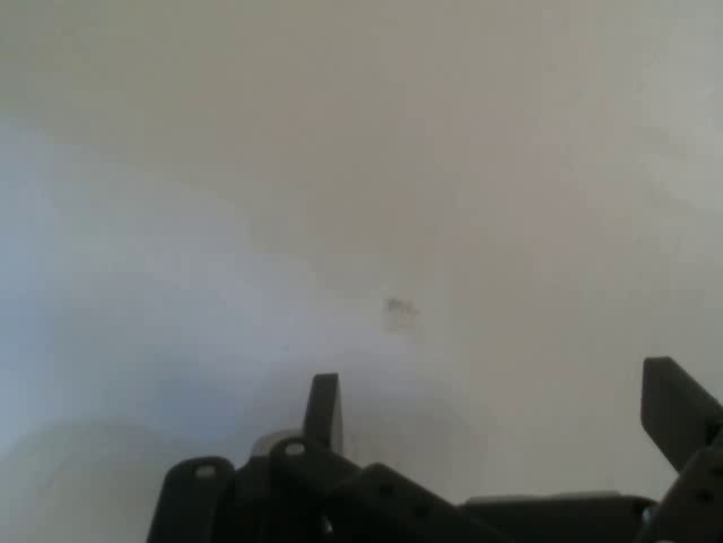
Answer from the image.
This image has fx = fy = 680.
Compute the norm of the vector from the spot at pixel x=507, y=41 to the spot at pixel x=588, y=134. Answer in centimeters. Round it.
6 centimeters
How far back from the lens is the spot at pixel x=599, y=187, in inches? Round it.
13 inches
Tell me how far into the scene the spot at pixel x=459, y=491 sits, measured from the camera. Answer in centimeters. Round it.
35 centimeters
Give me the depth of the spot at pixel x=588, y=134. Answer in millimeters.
339 millimeters
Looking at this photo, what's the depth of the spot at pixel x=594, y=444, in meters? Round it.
0.34 meters
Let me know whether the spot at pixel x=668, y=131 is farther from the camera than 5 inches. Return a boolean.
true
